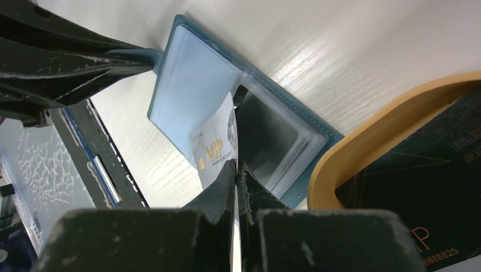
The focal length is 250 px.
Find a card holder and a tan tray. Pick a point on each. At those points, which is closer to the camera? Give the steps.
Card holder: at (202, 72), depth: about 18.1 cm
Tan tray: at (414, 107), depth: about 10.0 cm
Comparison: 10.0 < 18.1
Closer to the camera: tan tray
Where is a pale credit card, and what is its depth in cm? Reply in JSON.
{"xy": [214, 137], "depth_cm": 17.4}
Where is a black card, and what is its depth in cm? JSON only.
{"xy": [420, 182], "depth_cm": 11.4}
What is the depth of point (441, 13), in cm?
10.9
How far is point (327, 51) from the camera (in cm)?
13.9
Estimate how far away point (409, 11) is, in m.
0.115
